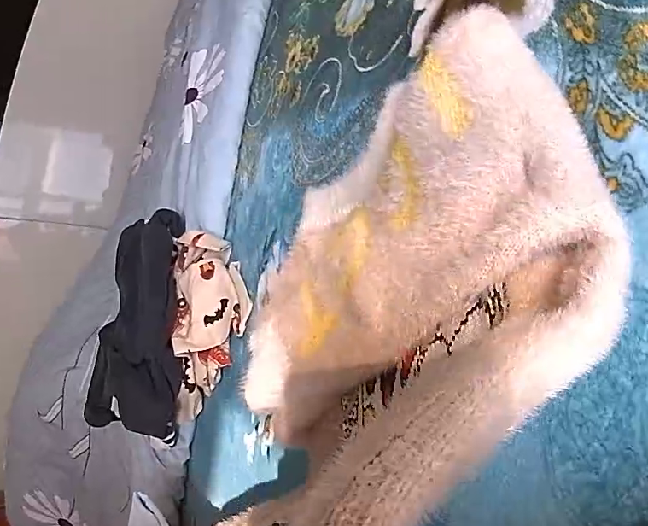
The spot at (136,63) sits 178 centimeters from the camera.
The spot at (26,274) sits 168 centimeters from the camera.
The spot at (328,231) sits 37 centimeters from the camera.
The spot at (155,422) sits 68 centimeters from the camera.
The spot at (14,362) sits 167 centimeters from the camera.
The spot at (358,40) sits 48 centimeters from the camera.
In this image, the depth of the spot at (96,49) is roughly 171 centimeters.
